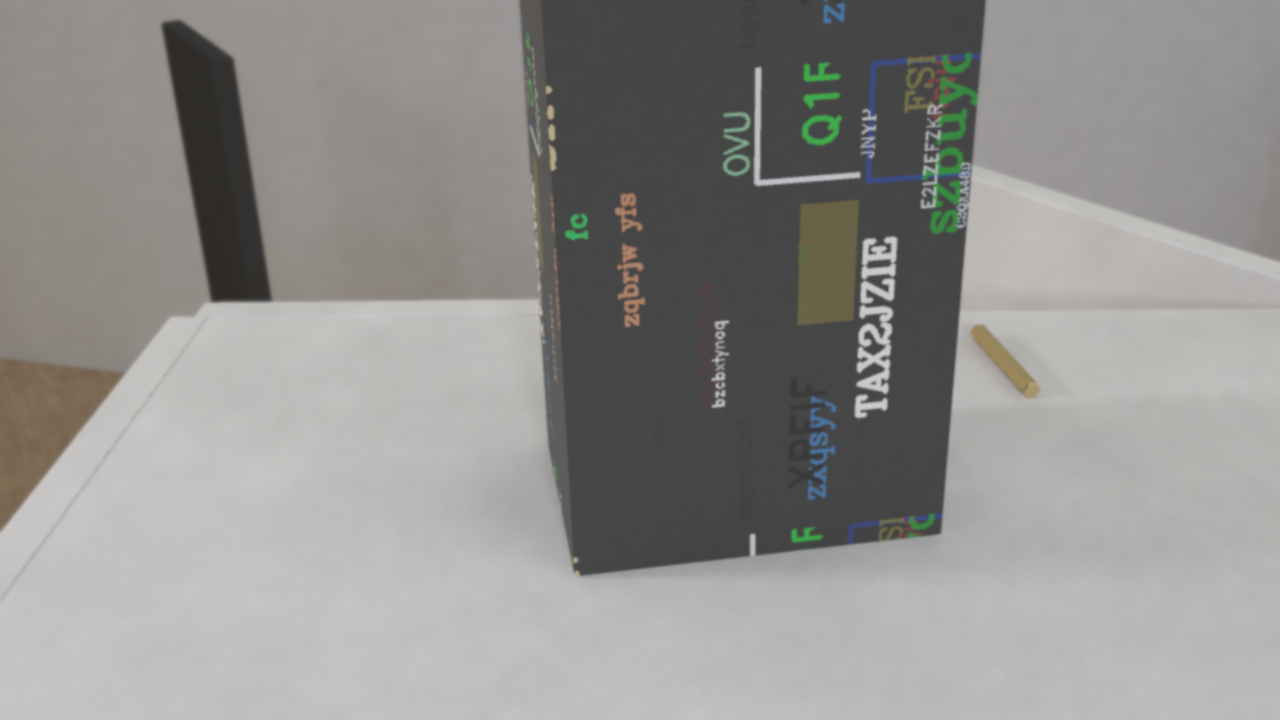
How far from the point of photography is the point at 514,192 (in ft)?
10.721

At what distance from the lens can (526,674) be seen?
325mm

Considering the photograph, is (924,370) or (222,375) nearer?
(924,370)

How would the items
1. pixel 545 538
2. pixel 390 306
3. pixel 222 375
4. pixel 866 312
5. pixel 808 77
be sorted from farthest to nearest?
pixel 390 306 > pixel 222 375 > pixel 545 538 > pixel 866 312 > pixel 808 77

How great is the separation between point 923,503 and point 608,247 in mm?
112

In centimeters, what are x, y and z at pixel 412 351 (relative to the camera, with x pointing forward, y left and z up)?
(47.8, 7.8, 0.3)

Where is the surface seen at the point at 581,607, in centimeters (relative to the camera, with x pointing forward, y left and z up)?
(34.7, 1.4, -6.1)

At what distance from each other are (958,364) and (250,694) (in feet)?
0.818

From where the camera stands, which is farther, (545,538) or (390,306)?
(390,306)

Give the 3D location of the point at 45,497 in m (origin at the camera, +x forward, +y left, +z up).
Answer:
(0.399, 0.169, -0.039)

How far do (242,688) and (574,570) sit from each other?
8.5cm

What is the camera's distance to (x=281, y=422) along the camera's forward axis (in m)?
0.436

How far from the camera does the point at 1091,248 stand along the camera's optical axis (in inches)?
22.76

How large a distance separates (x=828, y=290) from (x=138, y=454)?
0.219m

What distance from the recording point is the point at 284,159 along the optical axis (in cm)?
340.2

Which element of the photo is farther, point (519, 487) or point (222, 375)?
point (222, 375)

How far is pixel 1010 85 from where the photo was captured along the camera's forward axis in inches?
112.05

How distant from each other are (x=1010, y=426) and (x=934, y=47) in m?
0.150

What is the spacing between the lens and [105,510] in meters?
0.393

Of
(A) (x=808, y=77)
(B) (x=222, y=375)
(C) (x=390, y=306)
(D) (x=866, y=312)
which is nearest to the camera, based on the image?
(A) (x=808, y=77)

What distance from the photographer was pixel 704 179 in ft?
1.034

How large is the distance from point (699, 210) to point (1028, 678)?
13.0 cm

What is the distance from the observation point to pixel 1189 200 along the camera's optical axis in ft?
9.347
